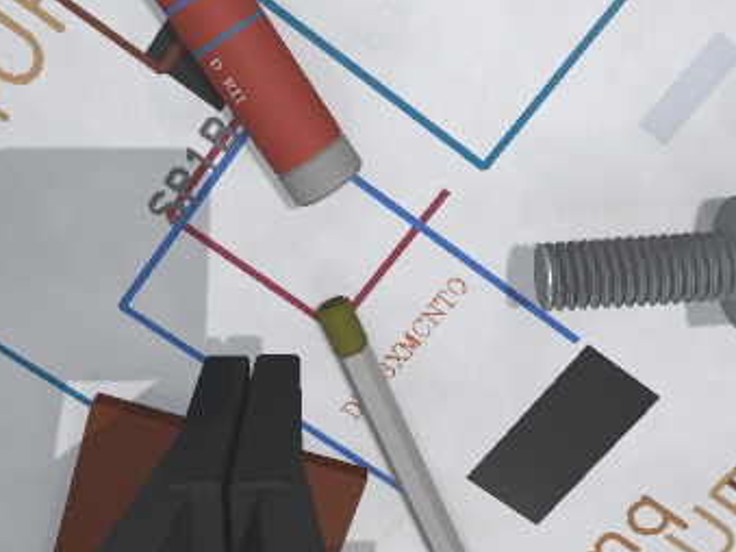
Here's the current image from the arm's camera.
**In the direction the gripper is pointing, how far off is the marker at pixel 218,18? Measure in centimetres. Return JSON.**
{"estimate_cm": 2.9}

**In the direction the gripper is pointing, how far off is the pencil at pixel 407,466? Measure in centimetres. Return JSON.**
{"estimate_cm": 3.6}

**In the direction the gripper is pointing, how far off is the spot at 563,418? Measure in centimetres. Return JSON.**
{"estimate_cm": 4.4}

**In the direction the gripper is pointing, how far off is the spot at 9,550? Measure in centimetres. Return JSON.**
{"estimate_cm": 4.7}

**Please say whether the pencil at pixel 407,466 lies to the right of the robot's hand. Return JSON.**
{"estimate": true}

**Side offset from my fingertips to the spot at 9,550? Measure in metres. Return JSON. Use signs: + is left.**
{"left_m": 0.074}

